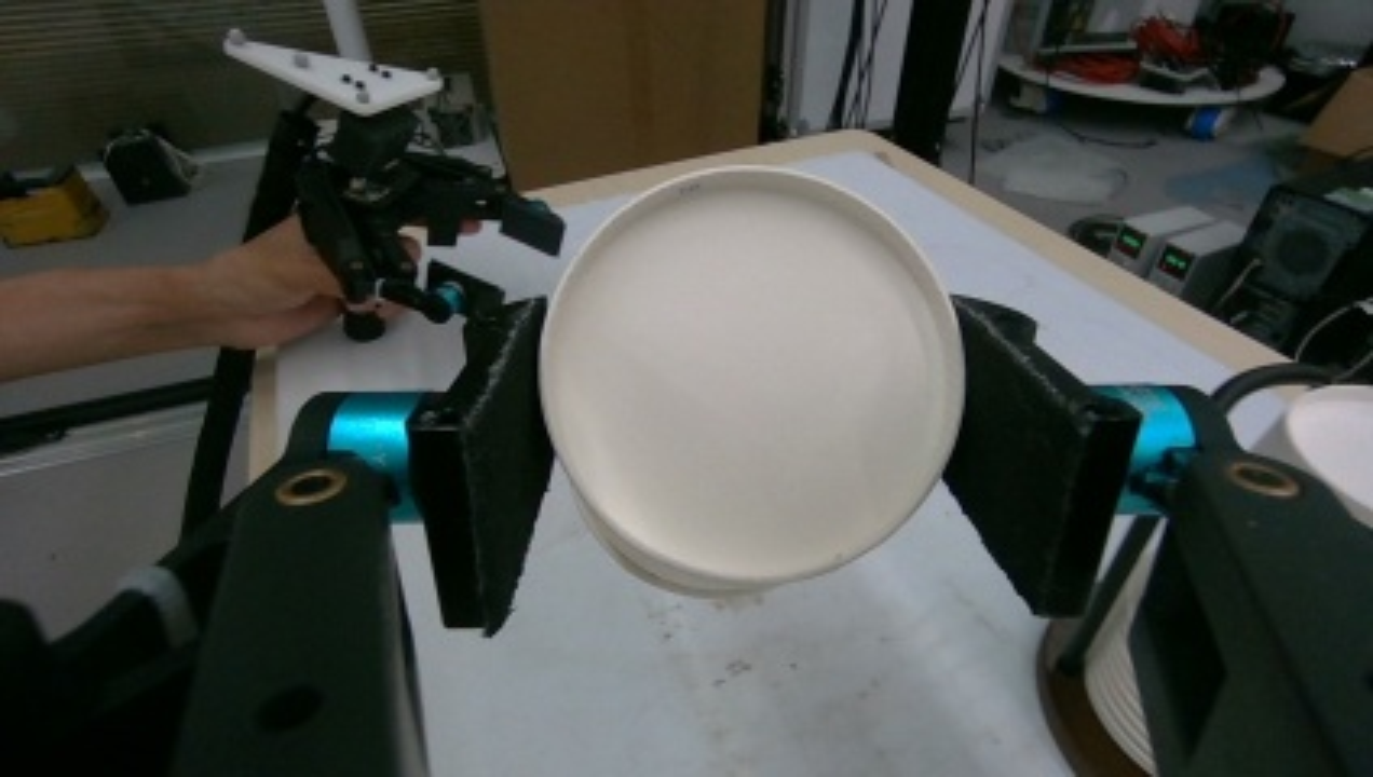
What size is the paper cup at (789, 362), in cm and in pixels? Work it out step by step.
True span ≈ 5.7 cm
Opposite edges: (556, 440), (949, 309)
Span in pixels = √((949 − 556)² + (440 − 309)²) = 414 px
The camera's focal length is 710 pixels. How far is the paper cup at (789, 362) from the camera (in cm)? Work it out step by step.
Depth = focal length × true span ÷ span in pixels = 710 × 5.7 ÷ 414 = 9.8 cm
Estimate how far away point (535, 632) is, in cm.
28.2
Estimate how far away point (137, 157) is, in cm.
226.0
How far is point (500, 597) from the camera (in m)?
0.09
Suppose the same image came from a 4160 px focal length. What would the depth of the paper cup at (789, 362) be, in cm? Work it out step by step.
Depth = focal length × true span ÷ span in pixels = 4160 × 5.7 ÷ 414 = 57.3 cm
